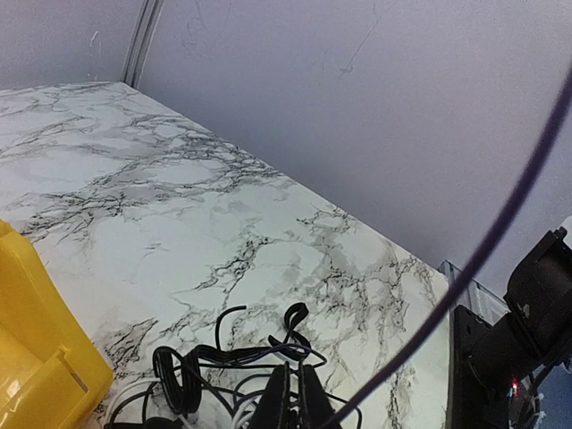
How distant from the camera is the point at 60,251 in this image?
0.17 metres

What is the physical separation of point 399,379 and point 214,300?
0.15 meters

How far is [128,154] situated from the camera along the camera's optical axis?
305mm

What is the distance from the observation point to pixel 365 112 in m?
0.41

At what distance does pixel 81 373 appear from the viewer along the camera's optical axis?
0.09 meters

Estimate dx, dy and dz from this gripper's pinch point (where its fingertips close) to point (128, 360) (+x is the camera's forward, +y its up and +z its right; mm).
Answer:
(43, -23, -90)

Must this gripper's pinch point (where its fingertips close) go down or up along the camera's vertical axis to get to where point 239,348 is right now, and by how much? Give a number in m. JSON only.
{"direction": "down", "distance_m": 0.026}

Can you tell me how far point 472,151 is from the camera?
0.37 m

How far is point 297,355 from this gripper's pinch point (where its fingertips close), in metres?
0.10

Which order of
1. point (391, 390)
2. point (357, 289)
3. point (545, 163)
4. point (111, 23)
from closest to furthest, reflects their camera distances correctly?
1. point (391, 390)
2. point (357, 289)
3. point (545, 163)
4. point (111, 23)

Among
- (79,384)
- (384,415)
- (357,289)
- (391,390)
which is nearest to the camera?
(79,384)

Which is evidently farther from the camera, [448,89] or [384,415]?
[448,89]

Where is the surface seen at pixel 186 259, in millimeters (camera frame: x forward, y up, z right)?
(219, -30, -80)

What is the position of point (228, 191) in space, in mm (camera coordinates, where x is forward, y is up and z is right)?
(326, 32, -69)

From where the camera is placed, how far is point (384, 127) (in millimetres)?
409

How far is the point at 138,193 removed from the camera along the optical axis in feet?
0.84

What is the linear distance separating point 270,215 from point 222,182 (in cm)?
7.1

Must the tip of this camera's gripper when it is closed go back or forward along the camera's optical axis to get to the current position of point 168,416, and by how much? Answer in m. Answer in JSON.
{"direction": "forward", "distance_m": 0.028}

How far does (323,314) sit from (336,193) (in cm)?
27.2

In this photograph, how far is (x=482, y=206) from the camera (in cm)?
38.3

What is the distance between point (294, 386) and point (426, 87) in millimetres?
396

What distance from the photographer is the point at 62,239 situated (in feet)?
0.57

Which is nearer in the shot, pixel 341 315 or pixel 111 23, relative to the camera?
pixel 341 315

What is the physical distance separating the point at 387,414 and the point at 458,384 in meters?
0.09

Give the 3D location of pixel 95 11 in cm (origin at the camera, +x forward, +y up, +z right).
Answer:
(38.9, 39.4, -36.9)

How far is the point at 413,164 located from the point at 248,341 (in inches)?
13.55

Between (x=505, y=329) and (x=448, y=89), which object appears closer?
(x=505, y=329)
